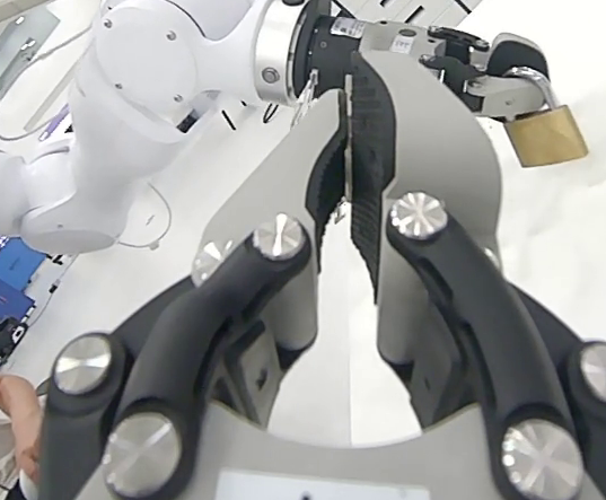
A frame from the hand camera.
Okay, the surface at (289, 56) versus the surface at (480, 437): which one's closer to the camera? Answer: The surface at (480, 437)
Okay, the surface at (130, 382) versus the brass padlock seen at (546, 138): which one's closer to the camera? Answer: The surface at (130, 382)
Okay, the surface at (528, 380) versus the surface at (595, 266): which one's closer to the camera? Answer: The surface at (528, 380)
Okay, the surface at (528, 61) versus the surface at (447, 201): which one's closer to the camera? Answer: The surface at (447, 201)
If I drew a straight line from the surface at (528, 380) to the brass padlock seen at (546, 138), how long would it be? Use cm. Answer: Approximately 29.4 cm
How far are the surface at (447, 201) and the surface at (595, 266) from each other? Use cm. Answer: Approximately 23.4 cm
